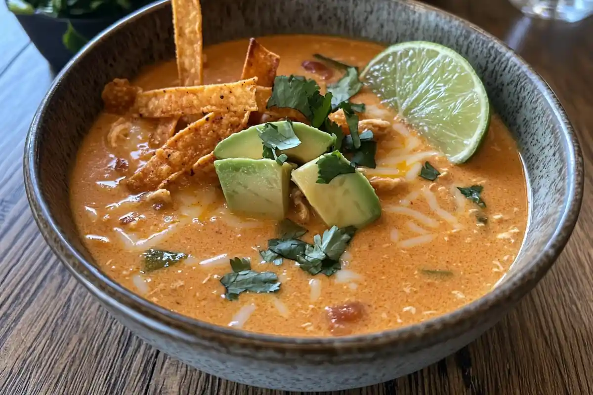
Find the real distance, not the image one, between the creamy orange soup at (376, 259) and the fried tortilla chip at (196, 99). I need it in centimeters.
8.5 cm
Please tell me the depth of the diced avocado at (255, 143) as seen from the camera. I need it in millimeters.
279 mm
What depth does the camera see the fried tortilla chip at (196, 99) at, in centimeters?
29.7 cm
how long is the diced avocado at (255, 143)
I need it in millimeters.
38 mm
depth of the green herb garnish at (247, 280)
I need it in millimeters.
258 mm
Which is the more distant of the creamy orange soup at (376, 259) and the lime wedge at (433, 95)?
the lime wedge
